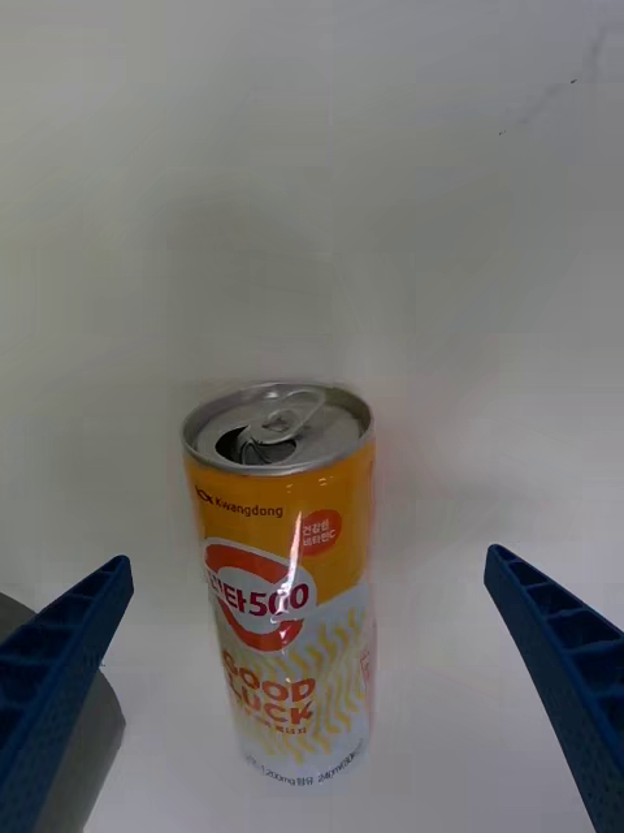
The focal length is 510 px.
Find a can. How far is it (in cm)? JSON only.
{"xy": [282, 501], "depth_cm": 12.1}
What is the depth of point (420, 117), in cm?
12.5
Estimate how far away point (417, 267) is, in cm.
14.1
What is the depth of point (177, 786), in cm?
29.6
